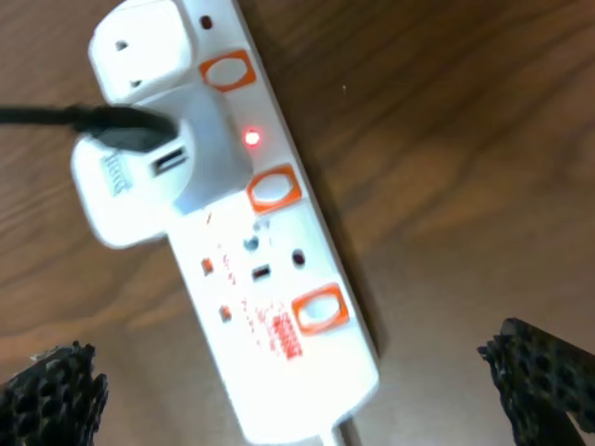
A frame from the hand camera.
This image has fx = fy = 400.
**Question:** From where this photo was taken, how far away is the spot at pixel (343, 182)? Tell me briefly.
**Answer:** Around 0.187 m.

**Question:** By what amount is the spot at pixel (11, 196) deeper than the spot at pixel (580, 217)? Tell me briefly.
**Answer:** Approximately 0.058 m.

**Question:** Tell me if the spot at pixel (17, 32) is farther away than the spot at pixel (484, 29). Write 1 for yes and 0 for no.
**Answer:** 1

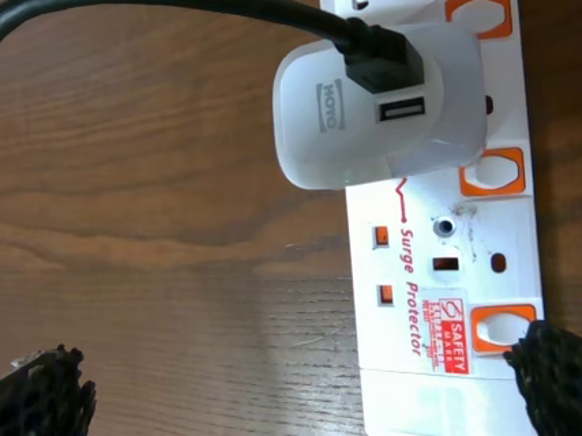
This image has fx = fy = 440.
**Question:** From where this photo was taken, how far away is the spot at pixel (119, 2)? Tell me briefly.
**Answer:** Around 0.077 m.

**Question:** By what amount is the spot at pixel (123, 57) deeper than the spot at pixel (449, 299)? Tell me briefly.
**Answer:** Approximately 0.092 m.

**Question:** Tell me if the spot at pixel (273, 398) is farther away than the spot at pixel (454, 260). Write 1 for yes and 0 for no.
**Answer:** 1

